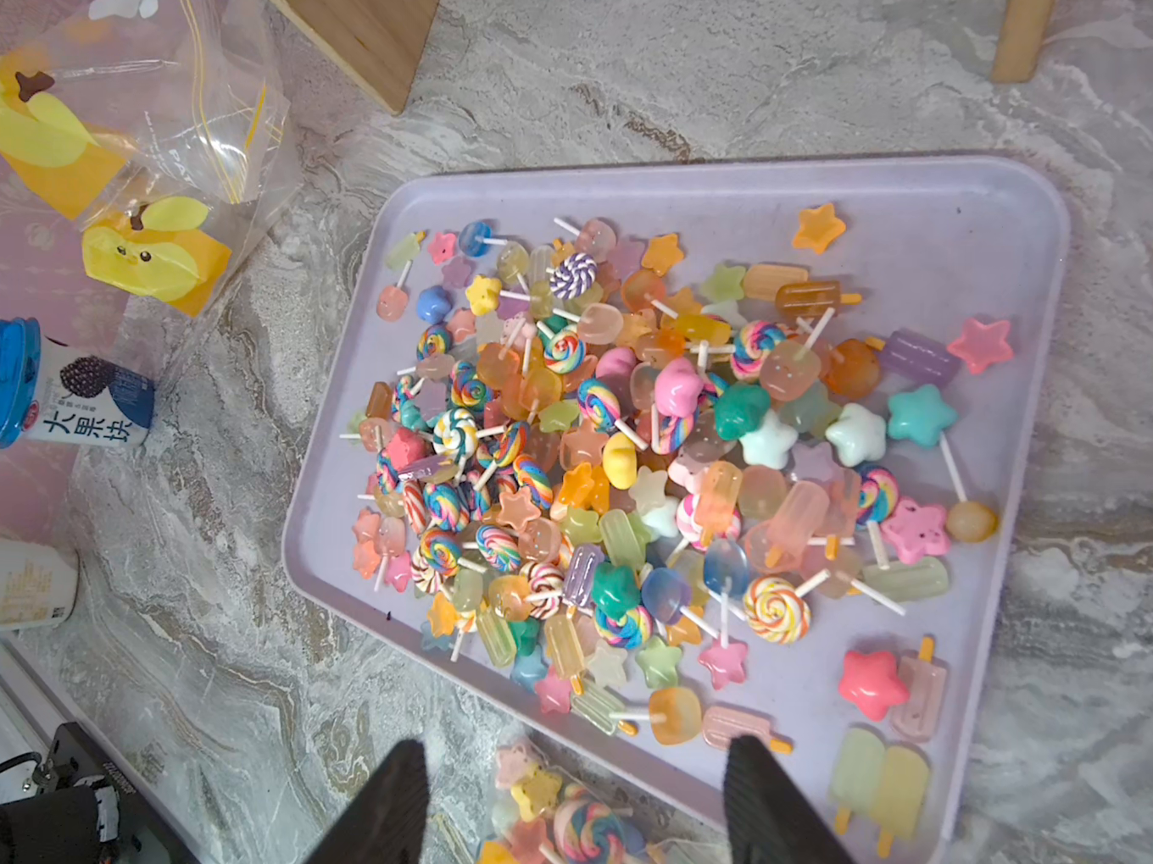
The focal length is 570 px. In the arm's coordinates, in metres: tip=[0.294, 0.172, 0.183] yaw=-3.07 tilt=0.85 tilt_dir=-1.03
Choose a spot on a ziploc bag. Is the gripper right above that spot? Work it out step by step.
Ziploc bag: at (135, 111)
Where the gripper would land: (756, 681)
Gap right in the picture ≈ -0.325 m
Gap up in the picture ≈ 0.305 m
Picture right, in the arm's axes = (cos(yaw), sin(yaw)) = (cos(-3.07), sin(-3.07)) = (-0.997, -0.072)
Picture up, in the arm's axes = (-sin(yaw), cos(yaw)) = (0.072, -0.997)
Move = gap right × picture right + gap up × picture up = -0.325 × (-0.997, -0.072) + 0.305 × (0.072, -0.997) = (0.346, -0.281) m
New position = tip + move = (0.294, 0.172) + (0.346, -0.281) = (0.640, -0.109) m
Length of the move = √(0.346² + (-0.281)²) = 0.446 m
Lined up (within 0.02 m)? 0.446 ≥ 0.02, so no
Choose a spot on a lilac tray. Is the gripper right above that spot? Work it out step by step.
Lilac tray: at (954, 246)
Where the gripper would land: (756, 681)
Gap right in the picture ≈ 0.094 m
Gap up in the picture ≈ 0.163 m
Picture right, in the arm's axes = (cos(yaw), sin(yaw)) = (cos(-3.07), sin(-3.07)) = (-0.997, -0.072)
Picture up, in the arm's axes = (-sin(yaw), cos(yaw)) = (0.072, -0.997)
Move = gap right × picture right + gap up × picture up = 0.094 × (-0.997, -0.072) + 0.163 × (0.072, -0.997) = (-0.082, -0.169) m
New position = tip + move = (0.294, 0.172) + (-0.082, -0.169) = (0.212, 0.003) m
Length of the move = √((-0.082)² + (-0.169)²) = 0.188 m
Lined up (within 0.02 m)? 0.188 ≥ 0.02, so no
